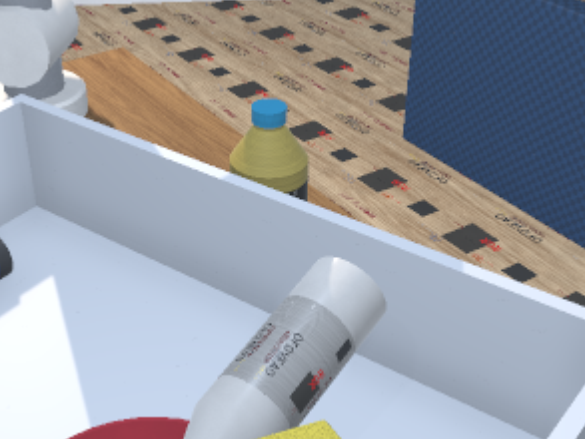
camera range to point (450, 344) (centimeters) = 73.4
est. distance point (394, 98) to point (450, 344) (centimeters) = 201.6
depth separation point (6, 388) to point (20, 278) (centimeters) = 12.2
